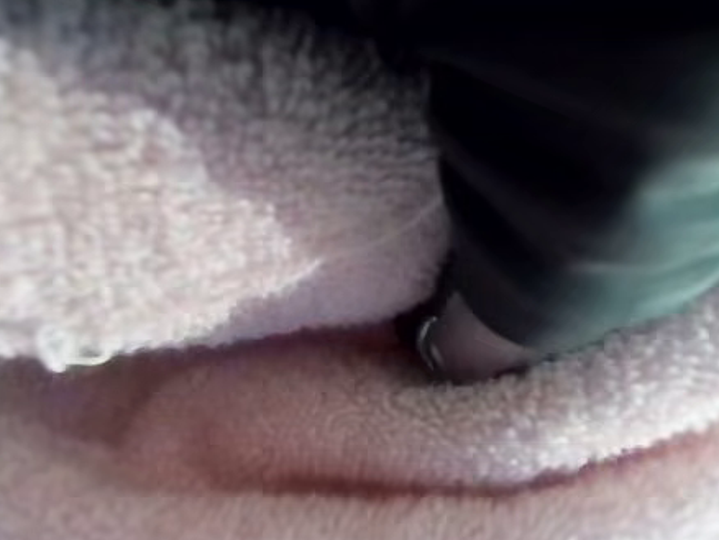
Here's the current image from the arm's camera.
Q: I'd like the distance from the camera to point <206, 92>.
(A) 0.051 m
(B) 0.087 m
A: (B) 0.087 m
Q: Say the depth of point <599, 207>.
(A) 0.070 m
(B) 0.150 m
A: (A) 0.070 m
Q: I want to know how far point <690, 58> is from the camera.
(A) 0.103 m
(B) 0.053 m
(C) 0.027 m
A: (B) 0.053 m
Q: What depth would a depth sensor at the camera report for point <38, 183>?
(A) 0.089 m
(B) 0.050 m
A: (A) 0.089 m
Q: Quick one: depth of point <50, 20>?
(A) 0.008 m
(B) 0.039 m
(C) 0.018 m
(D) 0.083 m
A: (D) 0.083 m
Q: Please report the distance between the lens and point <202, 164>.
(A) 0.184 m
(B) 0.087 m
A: (B) 0.087 m
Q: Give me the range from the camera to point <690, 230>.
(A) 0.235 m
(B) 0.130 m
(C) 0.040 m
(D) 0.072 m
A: (D) 0.072 m
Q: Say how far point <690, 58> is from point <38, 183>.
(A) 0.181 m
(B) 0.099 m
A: (B) 0.099 m
